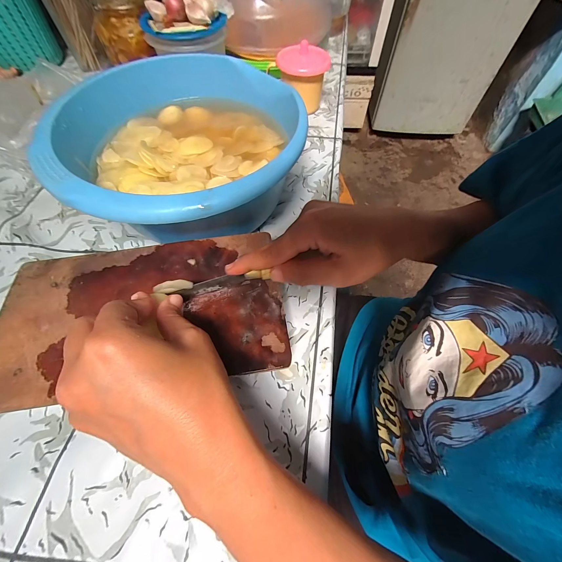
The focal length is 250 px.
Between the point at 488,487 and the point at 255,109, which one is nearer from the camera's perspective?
the point at 488,487

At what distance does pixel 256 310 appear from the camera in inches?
8.89

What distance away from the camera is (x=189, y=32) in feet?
1.203

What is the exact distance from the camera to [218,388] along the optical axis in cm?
13.5

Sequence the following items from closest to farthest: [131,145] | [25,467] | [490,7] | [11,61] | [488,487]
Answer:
[488,487] < [25,467] < [131,145] < [11,61] < [490,7]

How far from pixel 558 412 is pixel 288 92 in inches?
13.13

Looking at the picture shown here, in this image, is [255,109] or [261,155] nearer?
[261,155]

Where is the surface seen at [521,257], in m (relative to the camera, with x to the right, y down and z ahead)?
(0.158, -0.016, 0.167)

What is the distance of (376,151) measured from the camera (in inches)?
63.43

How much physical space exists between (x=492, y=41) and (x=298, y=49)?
145.4cm

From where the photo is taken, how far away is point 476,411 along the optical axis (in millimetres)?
152

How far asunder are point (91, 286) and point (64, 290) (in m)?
0.024

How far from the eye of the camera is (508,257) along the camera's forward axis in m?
0.175

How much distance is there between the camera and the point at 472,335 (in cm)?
18.3

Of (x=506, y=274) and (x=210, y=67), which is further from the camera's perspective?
(x=210, y=67)

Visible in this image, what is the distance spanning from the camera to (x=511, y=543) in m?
0.130

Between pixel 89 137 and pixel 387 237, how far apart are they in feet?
1.079

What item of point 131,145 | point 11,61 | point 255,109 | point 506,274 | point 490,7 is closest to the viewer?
point 506,274

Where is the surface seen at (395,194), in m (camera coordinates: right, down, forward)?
(0.637, -0.480, 1.416)

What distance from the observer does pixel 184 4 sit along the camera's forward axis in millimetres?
368

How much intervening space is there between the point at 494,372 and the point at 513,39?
72.54 inches

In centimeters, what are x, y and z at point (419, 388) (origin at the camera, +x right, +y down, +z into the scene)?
(10.8, 8.4, 19.8)

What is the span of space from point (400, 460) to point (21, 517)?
0.304 m
